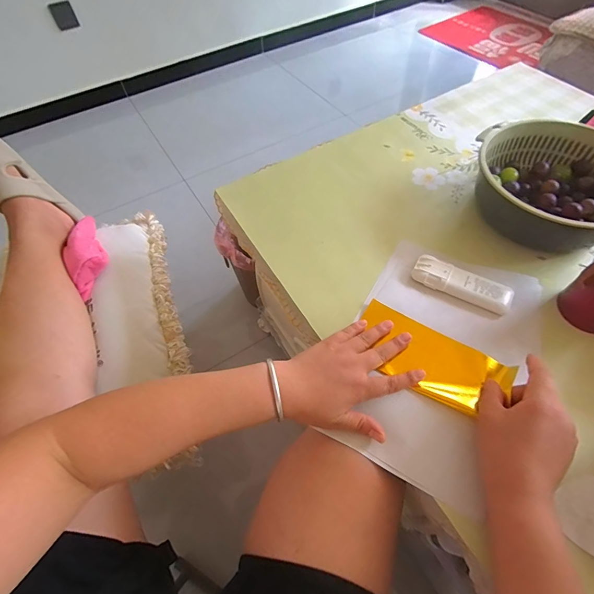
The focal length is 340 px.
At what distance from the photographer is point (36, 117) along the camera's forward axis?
158.3cm

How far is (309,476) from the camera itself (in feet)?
1.21

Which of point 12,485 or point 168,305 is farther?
point 168,305

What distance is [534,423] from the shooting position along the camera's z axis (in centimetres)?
30.7

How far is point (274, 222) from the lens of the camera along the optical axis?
1.814ft

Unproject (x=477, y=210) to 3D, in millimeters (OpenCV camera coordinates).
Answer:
(288, -139, 547)

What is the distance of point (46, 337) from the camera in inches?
20.40

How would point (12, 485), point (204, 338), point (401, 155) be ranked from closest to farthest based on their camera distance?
point (12, 485) → point (401, 155) → point (204, 338)

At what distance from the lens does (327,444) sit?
375mm

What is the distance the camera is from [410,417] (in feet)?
1.26

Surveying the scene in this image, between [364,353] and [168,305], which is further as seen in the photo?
[168,305]

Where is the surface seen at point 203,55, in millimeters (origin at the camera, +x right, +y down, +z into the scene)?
(-542, -1403, 1994)

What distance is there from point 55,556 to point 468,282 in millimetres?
576

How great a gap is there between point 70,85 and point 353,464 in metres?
2.28

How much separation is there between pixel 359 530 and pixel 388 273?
1.012 feet

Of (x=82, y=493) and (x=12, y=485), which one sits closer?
(x=12, y=485)

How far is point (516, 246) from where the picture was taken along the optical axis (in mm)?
514

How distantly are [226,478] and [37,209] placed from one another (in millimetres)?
741

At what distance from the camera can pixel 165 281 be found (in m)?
0.70

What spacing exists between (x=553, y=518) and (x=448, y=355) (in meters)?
0.17

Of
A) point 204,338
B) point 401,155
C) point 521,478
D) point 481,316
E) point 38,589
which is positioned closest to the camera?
point 521,478

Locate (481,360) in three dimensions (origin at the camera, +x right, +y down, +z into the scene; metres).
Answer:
(0.219, 0.075, 0.406)

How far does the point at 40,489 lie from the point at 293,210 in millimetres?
459
